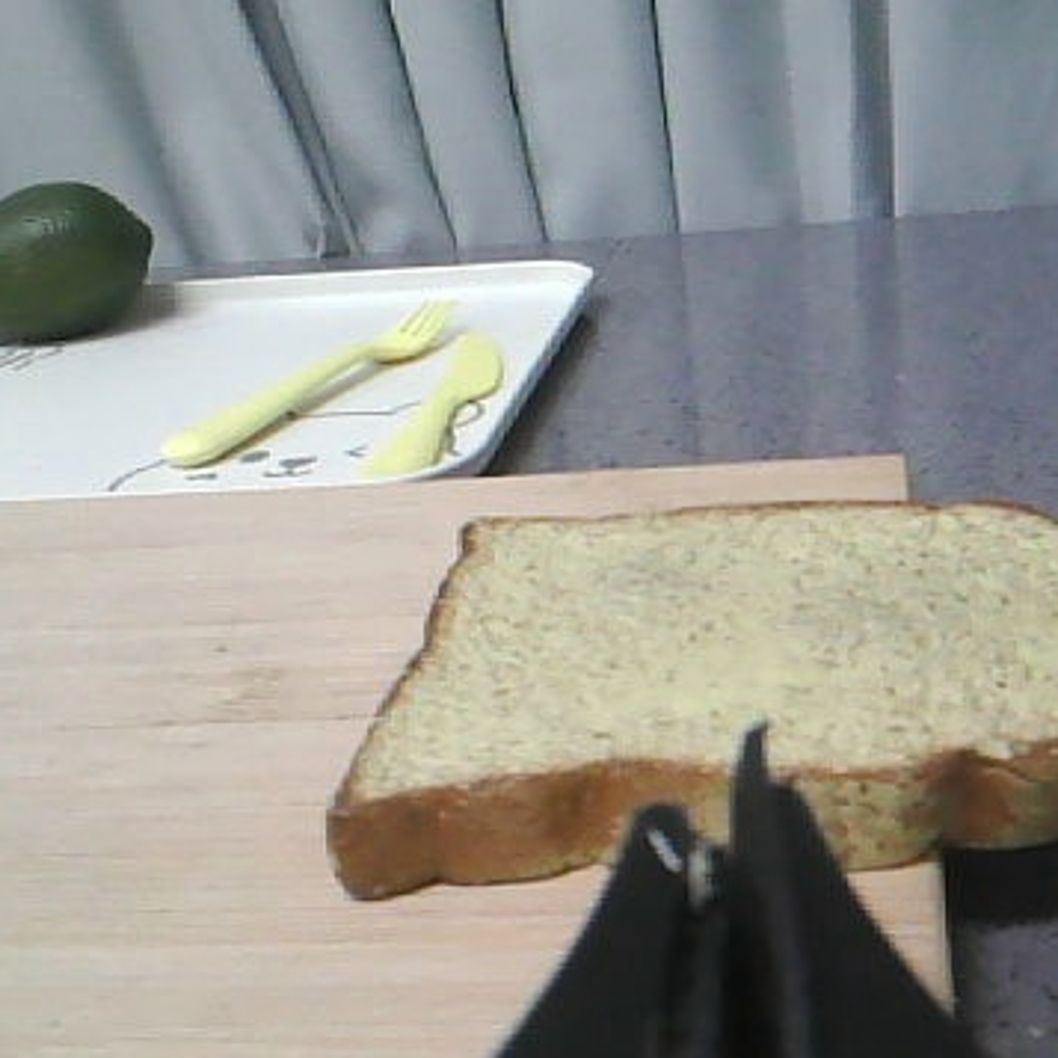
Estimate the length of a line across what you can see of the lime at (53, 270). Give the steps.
Real size ≈ 6.7 cm
Edges: (53, 182), (53, 339)
Apparent size = 339 - 182 = 157 px
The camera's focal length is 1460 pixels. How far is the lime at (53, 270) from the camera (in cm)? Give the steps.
Distance = focal length * real size / apparent size = 1460 * 6.7 / 157 = 62.3 cm
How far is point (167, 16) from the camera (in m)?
0.735
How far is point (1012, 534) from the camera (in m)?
0.308
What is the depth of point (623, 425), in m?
0.501
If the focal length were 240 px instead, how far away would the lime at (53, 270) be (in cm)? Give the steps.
Distance = focal length * real size / apparent size = 240 * 6.7 / 157 = 10.2 cm
